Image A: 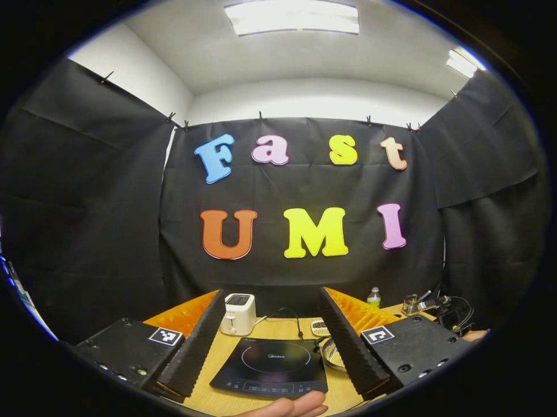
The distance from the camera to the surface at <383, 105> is 59.7 inches.
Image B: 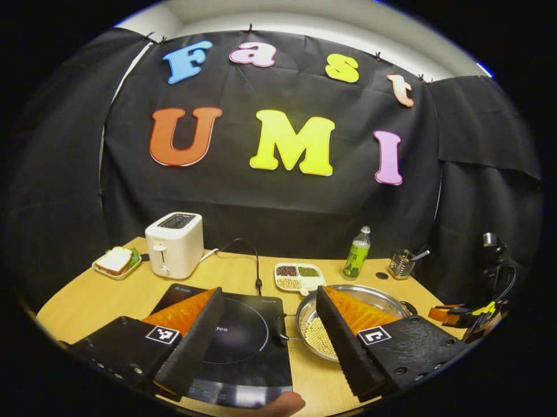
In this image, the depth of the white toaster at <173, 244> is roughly 15.8 inches.
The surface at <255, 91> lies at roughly 24.2 inches from the camera.
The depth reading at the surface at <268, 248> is 30.1 inches.
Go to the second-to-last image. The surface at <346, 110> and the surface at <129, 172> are 75.7 inches apart.
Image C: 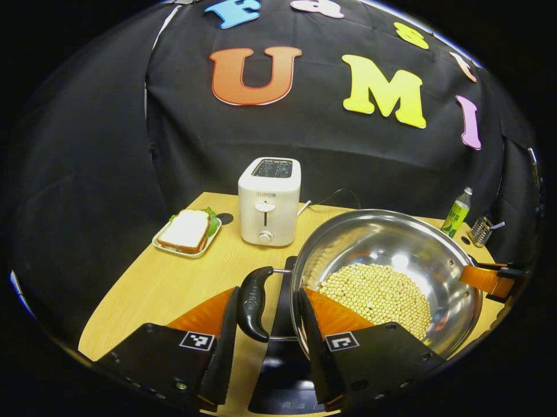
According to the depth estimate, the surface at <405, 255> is 9.0 inches from the camera.
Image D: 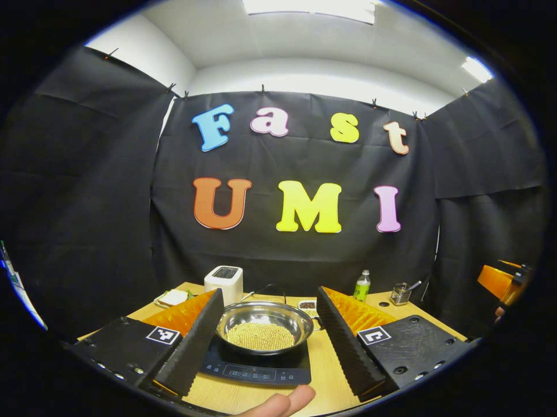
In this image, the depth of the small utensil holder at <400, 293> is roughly 25.3 inches.
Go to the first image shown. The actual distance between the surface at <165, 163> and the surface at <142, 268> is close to 29.7 inches.
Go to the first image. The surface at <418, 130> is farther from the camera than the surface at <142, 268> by 13.2 inches.
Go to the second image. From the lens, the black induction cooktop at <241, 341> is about 9.4 inches away.
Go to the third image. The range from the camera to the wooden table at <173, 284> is 12.4 inches.
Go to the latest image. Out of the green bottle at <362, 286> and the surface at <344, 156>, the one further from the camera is the surface at <344, 156>.
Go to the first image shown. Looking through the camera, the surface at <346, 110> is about 61.3 inches away.
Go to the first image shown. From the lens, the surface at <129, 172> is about 28.5 inches away.
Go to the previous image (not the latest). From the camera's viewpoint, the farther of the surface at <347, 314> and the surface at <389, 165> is the surface at <389, 165>.
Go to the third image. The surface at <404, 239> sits 9.0 inches from the camera.
